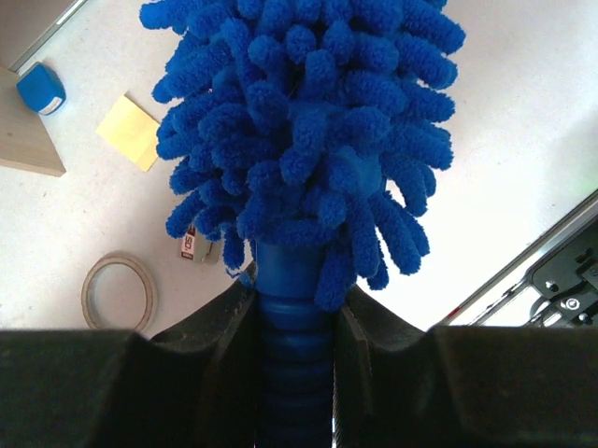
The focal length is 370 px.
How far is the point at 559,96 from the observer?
0.312 metres

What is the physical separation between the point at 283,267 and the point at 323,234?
1.6cm

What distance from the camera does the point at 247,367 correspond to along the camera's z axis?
8.9 cm

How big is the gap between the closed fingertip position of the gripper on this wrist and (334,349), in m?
0.046

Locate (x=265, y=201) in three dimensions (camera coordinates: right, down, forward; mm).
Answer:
(-9, -6, 98)

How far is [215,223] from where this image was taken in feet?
0.369

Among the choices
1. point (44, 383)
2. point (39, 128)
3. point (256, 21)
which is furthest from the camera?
point (39, 128)

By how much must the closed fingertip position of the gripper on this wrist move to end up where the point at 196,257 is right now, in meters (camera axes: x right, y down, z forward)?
(-0.096, 0.014, 0.201)

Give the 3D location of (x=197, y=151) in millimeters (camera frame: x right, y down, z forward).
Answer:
(-28, -20, 101)

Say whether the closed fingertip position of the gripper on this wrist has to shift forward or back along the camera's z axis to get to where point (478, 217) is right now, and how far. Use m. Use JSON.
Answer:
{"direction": "forward", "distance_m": 0.175}

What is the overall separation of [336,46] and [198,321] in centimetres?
7.3

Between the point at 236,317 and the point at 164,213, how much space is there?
0.337 metres

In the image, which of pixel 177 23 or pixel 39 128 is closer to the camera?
pixel 177 23

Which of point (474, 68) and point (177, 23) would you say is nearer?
point (177, 23)

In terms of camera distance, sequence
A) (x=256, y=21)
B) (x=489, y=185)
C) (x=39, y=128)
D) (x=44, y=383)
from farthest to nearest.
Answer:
(x=39, y=128) → (x=489, y=185) → (x=256, y=21) → (x=44, y=383)

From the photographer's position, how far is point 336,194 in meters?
0.094

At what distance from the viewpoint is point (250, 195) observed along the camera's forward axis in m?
0.100

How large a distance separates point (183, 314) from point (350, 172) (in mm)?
342

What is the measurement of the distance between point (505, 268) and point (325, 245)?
274 millimetres

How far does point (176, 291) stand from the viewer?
1.278ft

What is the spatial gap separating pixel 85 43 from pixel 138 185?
0.189 m

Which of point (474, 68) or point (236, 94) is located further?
point (474, 68)

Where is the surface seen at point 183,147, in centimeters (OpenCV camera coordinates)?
(-3.3, -2.2, 10.5)

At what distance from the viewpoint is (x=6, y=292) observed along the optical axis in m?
0.442

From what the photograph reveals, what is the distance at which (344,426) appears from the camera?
0.091m

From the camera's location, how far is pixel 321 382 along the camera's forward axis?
109mm

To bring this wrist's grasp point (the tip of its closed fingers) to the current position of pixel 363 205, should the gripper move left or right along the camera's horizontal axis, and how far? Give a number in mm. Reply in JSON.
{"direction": "right", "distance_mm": 19}
